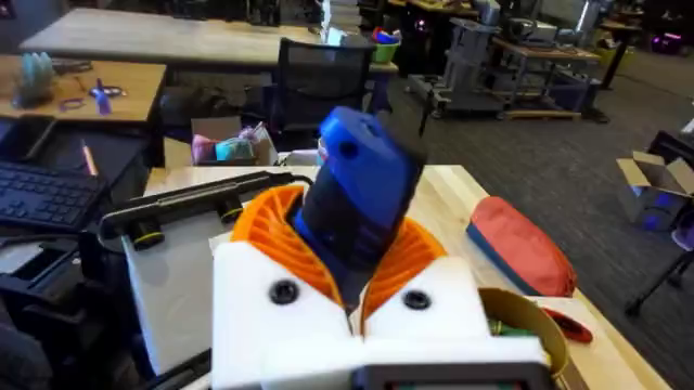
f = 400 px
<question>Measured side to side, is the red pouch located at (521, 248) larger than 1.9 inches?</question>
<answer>Yes.</answer>
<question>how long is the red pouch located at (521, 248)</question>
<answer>9.2 inches.</answer>
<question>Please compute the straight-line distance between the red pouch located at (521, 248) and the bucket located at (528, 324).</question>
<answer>7.7 inches.</answer>
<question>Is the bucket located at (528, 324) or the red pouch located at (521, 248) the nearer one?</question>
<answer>The bucket.</answer>
